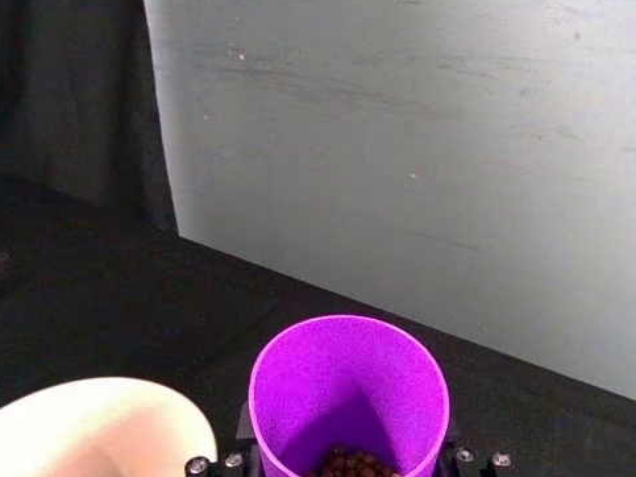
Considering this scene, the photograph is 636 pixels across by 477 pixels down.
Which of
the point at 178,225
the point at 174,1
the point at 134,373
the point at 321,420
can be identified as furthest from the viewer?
the point at 178,225

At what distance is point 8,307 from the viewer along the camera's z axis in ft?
1.62

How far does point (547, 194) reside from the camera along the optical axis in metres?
0.68

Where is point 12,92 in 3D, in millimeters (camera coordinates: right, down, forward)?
(-500, -239, 829)

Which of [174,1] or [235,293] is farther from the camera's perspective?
[174,1]

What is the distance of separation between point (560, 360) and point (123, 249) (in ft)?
2.02

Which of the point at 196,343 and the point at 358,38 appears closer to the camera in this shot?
the point at 196,343

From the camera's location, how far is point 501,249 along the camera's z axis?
0.73 meters

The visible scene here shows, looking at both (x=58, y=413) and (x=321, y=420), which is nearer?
(x=321, y=420)

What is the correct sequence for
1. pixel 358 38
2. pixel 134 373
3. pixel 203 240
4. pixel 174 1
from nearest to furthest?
1. pixel 134 373
2. pixel 358 38
3. pixel 174 1
4. pixel 203 240

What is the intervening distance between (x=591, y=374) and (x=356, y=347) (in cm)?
69.9

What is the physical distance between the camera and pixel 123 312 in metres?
0.49

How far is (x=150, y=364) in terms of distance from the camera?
42.9 centimetres

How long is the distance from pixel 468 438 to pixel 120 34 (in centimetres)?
79.4

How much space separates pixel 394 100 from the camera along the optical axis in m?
0.74

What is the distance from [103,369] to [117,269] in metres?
0.17

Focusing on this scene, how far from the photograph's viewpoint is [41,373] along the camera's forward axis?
1.368 ft

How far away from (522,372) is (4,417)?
14.61 inches

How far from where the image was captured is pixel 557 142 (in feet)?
2.12

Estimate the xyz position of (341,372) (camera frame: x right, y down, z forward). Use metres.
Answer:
(0.007, 0.043, 0.166)

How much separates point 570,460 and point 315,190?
590 mm

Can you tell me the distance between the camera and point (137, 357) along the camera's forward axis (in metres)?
0.44

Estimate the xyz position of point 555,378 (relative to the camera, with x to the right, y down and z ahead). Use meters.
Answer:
(0.193, 0.114, 0.427)
